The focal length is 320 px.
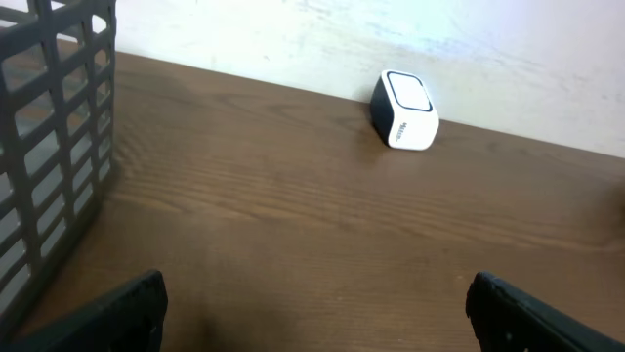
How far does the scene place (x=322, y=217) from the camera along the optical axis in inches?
13.71

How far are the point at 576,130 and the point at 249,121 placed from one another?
75.8 cm

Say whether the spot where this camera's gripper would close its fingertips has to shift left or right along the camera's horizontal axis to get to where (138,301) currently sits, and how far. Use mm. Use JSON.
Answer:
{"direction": "left", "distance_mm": 45}

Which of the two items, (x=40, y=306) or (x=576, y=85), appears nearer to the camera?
(x=40, y=306)

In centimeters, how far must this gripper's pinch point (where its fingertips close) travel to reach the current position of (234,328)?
16.9

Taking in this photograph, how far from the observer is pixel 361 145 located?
49.6cm

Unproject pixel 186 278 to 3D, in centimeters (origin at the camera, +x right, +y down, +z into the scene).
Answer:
(-10.3, 8.1, 25.3)

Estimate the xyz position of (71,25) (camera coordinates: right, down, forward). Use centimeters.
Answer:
(-12.8, -8.0, 16.5)

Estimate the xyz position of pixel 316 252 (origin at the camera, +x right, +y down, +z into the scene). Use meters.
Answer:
(0.002, 0.073, 0.309)

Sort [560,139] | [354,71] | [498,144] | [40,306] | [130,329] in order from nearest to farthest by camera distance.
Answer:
[130,329] → [40,306] → [354,71] → [498,144] → [560,139]

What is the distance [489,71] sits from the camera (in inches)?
24.32

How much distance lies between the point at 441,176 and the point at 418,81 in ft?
0.56

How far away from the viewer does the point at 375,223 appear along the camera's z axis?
36.5cm

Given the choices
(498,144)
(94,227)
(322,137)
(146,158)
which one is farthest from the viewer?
(498,144)

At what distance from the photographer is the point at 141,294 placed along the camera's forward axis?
83mm

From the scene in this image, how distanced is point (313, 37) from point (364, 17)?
0.09 metres

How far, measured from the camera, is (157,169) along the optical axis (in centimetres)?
33.7

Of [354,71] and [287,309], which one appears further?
[354,71]

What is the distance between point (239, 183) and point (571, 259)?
0.44 meters

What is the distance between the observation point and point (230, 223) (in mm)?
308

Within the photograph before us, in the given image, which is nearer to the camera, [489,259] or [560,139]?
[489,259]

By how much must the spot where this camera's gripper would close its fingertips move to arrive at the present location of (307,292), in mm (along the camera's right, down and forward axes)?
(-6, 66, 177)

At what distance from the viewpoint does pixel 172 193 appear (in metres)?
0.32

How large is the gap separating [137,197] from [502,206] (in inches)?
18.83

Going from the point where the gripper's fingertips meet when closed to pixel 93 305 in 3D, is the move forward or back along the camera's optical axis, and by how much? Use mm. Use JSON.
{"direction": "back", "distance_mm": 25}

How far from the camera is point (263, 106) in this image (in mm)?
506
